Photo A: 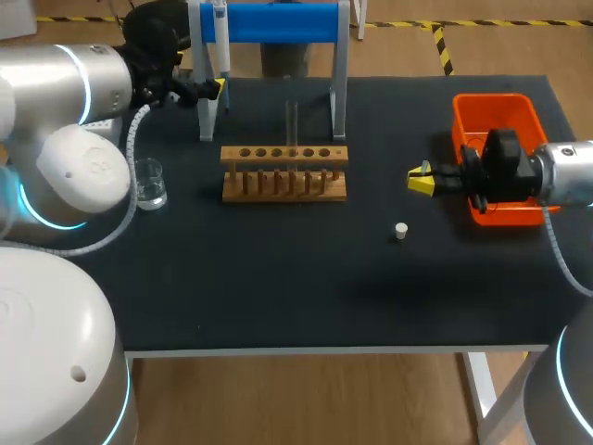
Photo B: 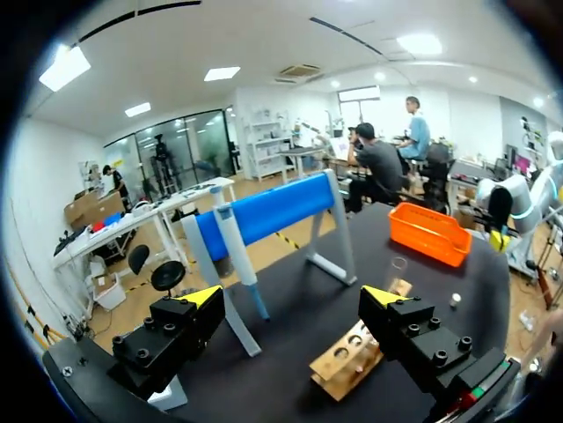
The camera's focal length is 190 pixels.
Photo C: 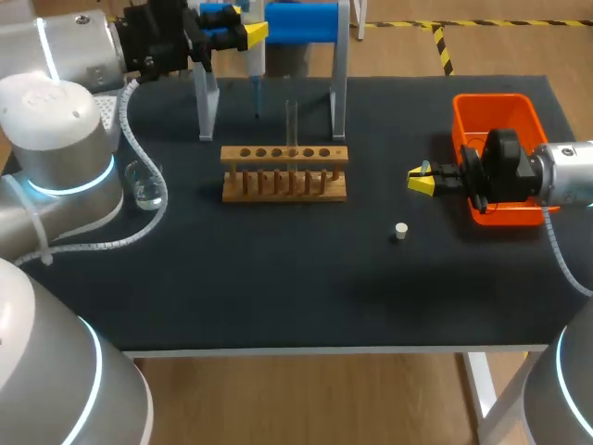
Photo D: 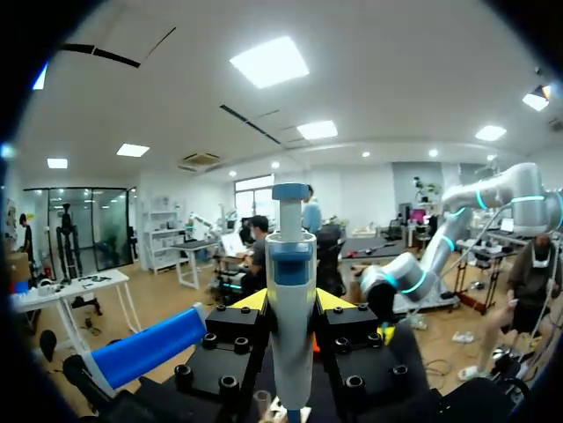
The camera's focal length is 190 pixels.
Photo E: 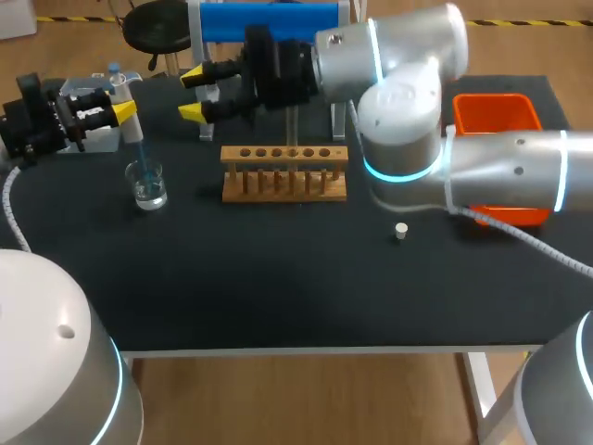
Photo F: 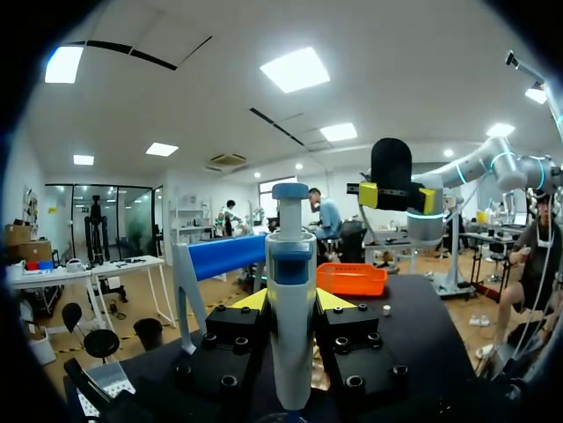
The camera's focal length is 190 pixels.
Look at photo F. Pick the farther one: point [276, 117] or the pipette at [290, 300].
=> Point [276, 117]
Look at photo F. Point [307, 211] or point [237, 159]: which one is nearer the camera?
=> Point [237, 159]
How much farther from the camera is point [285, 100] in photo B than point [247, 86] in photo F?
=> 2.69 m
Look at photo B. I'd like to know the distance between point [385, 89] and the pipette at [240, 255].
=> Roughly 5.92 m
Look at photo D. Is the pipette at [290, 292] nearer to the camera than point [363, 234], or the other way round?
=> The pipette at [290, 292]
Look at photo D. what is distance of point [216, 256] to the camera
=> Roughly 2.07 m
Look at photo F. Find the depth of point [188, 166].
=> Roughly 4.23 m
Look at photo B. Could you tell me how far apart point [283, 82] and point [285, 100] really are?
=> Roughly 0.70 m
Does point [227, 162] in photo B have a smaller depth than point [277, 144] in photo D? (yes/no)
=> No
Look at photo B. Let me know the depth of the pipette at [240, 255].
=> Roughly 0.25 m
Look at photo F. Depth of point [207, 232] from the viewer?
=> Roughly 4.86 m
